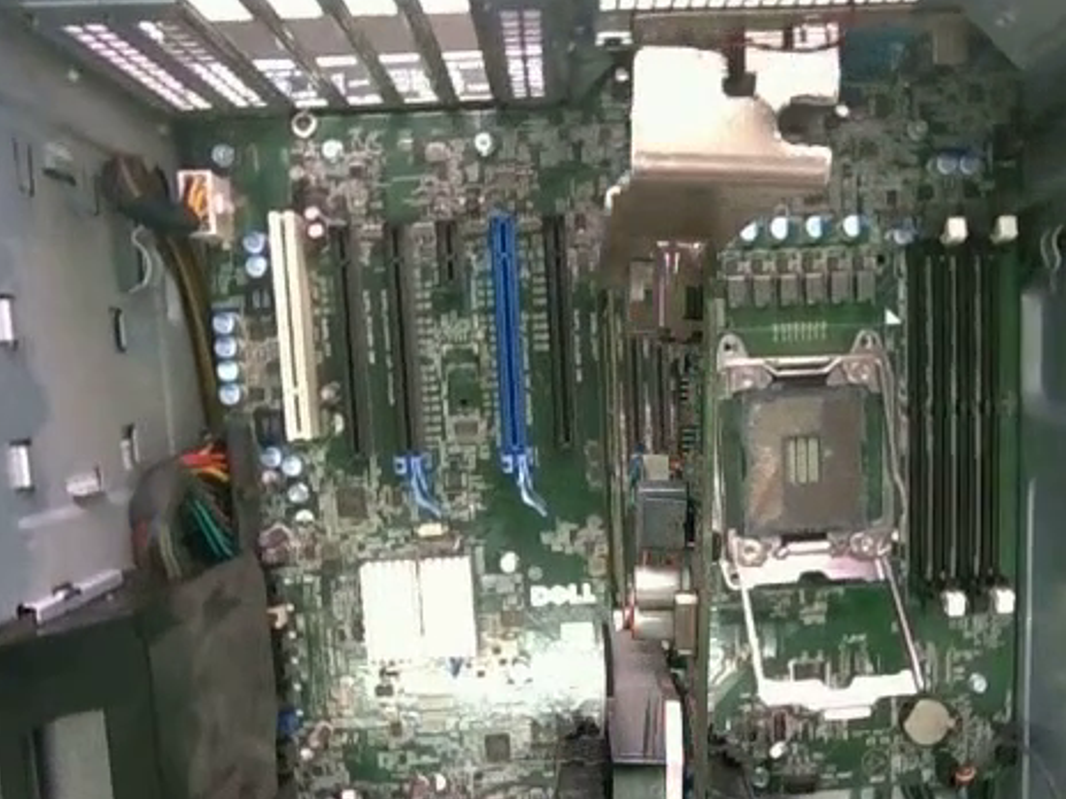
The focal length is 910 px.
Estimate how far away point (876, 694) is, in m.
0.33
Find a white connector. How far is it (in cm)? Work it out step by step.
Position in the image: (292, 324)
Opposite edges: (285, 212), (305, 439)
Apparent size = √((305 - 285)² + (439 - 212)²) = 228 px
Actual size ≈ 8.5 cm
Depth = focal length × actual size / apparent size = 910 × 8.5 / 228 = 33.9 cm
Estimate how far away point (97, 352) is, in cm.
28.1
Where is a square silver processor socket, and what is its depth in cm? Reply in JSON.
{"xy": [805, 462], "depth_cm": 36.8}
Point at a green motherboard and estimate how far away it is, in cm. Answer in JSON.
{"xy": [446, 683], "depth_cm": 37.4}
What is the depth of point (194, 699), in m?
0.28
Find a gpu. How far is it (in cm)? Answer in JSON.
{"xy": [651, 793], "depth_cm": 12.7}
